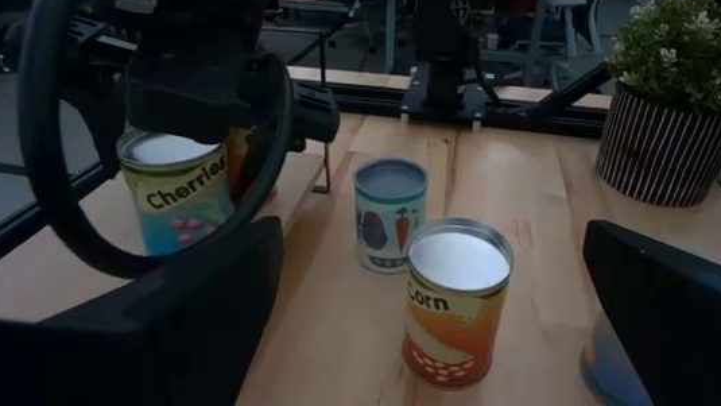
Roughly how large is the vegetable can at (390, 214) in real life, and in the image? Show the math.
Physical span: about 10.3 cm
Endpoints: (390, 158), (390, 273)
Apparent span = 273 - 158 = 115 px
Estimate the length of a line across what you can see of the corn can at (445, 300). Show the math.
Physical span: about 6.2 cm
Endpoints: (407, 292), (501, 314)
Apparent span = sqrt((501 - 407)^2 + (314 - 292)^2) = 97 px
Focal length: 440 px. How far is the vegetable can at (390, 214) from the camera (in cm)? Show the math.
Depth = focal length * physical span / apparent span = 440 * 10.3 / 115 = 39.4 cm
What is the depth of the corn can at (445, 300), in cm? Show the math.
Depth = focal length * physical span / apparent span = 440 * 6.2 / 97 = 28.1 cm
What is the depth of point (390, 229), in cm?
37.0
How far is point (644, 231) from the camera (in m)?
0.47
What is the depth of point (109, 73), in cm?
24.9
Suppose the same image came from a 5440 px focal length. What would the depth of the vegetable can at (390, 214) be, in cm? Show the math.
Depth = focal length * physical span / apparent span = 5440 * 10.3 / 115 = 487.2 cm
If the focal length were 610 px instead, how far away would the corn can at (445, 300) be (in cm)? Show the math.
Depth = focal length * physical span / apparent span = 610 * 6.2 / 97 = 39.0 cm
